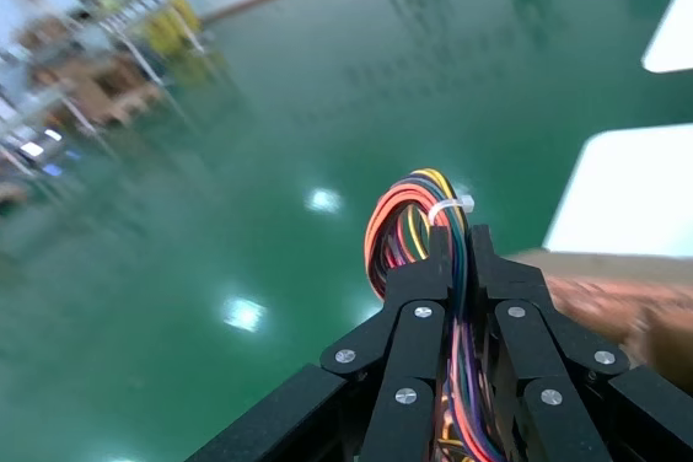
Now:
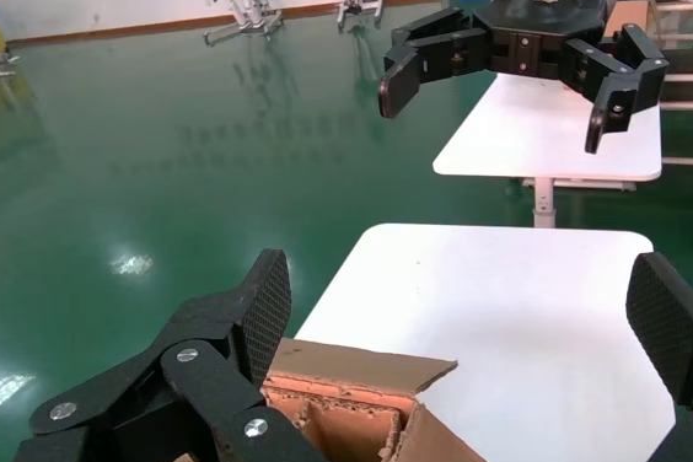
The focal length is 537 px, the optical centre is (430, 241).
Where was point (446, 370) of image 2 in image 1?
out of view
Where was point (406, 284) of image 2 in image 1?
[642, 192]
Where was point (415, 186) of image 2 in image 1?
[597, 91]
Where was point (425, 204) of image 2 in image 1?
[614, 109]
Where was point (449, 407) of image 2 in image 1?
out of view
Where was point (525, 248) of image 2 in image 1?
out of view
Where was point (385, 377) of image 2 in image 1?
out of view
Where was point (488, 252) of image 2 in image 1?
out of view
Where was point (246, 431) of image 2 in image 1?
on the gripper
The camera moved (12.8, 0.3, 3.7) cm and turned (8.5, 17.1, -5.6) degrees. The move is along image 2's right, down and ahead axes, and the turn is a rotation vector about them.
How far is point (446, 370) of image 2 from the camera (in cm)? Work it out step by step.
In image 1: out of view, so can't triangulate
Depth by eye: about 48.7 cm
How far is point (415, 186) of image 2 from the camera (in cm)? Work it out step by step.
In image 1: (597, 91)
Lens distortion: small
With the camera's turn undone = (597, 91) rotated by (-8.5, -17.1, 5.6) degrees = (438, 188)
Parallax in x = 438 - 415 = 23 px
Pixels from centre = 438 - 430 = 8 px
Depth = (focal length * move right - pixels from centre * move ahead) / parallax = (537 * 12.8 - 8 * 3.7) / 23 = (6873.6 - 29.6) / 23 = 6844 / 23 = 297.6 cm
